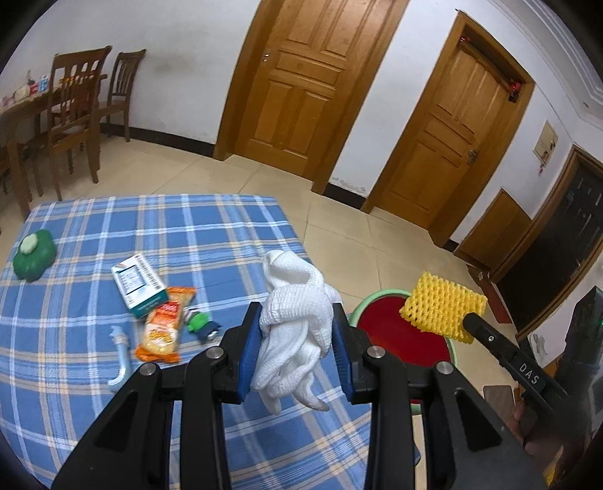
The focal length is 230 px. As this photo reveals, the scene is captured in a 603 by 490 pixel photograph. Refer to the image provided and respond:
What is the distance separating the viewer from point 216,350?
73 millimetres

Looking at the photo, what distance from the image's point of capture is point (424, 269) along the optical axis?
63.60 inches

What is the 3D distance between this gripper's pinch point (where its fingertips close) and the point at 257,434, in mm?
160

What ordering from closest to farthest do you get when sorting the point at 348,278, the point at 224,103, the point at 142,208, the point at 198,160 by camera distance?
the point at 142,208 < the point at 348,278 < the point at 224,103 < the point at 198,160

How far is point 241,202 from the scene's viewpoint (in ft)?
1.473

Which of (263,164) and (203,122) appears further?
(263,164)

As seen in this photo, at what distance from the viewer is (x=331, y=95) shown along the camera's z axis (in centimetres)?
153.6

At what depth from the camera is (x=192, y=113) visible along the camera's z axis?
154.0 cm

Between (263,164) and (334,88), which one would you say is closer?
(334,88)

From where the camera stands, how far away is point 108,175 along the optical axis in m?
1.190

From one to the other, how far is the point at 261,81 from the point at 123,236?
182.2 centimetres

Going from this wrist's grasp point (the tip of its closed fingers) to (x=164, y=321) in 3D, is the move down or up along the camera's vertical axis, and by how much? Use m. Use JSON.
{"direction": "down", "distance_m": 0.042}

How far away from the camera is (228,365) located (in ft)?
0.230

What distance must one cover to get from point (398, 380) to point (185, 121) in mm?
2150

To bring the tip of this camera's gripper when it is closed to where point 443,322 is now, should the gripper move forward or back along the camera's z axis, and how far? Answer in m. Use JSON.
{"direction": "forward", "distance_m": 0.051}

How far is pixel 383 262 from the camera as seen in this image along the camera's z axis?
1.481 metres

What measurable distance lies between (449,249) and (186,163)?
2.604 metres

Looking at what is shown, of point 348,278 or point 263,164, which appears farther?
point 263,164

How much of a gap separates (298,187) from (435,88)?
1.398m

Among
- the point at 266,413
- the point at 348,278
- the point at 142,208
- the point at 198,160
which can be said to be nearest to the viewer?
the point at 266,413

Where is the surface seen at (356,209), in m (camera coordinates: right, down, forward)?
(0.492, -0.341, 1.909)

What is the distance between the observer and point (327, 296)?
113mm

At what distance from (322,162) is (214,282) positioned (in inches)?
71.43

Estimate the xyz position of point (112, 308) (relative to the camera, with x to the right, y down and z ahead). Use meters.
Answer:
(-0.225, 0.071, 0.207)

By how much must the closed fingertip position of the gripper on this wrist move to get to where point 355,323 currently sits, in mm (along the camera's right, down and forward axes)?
(93, 86, 229)

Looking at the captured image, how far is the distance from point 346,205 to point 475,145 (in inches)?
56.73

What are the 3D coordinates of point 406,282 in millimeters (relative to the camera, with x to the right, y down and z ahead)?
(708, 220, 1405)
